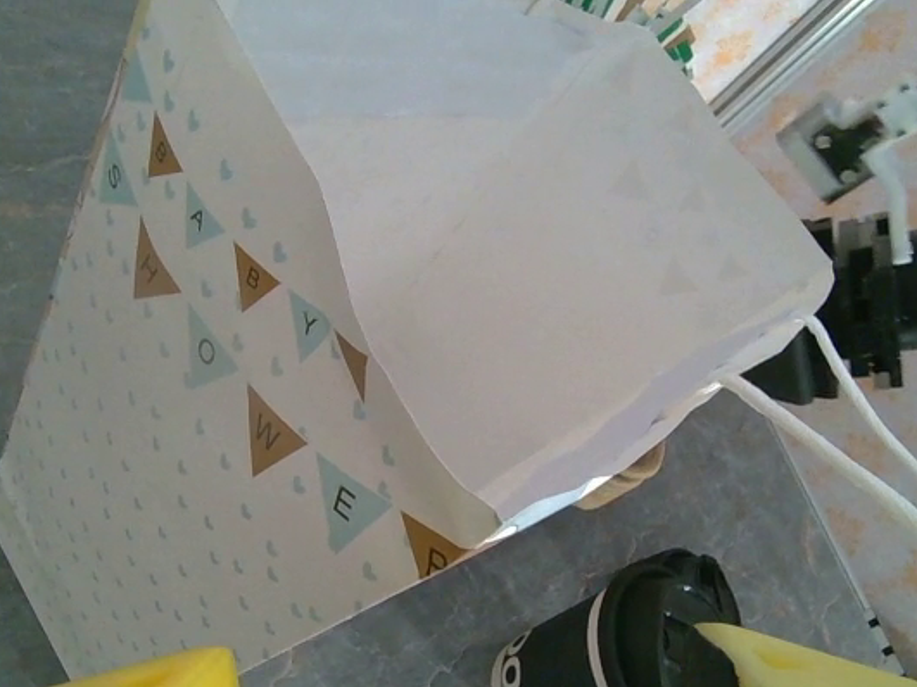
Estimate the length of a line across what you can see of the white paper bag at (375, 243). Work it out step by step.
Physical span ~ 25.9 cm
Edges: (13, 429), (688, 84)
Span in pixels = sqrt((688 - 13)**2 + (429 - 84)**2) = 758 px
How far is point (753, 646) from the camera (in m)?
0.082
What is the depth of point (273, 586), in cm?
13.7
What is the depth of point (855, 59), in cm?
79.5
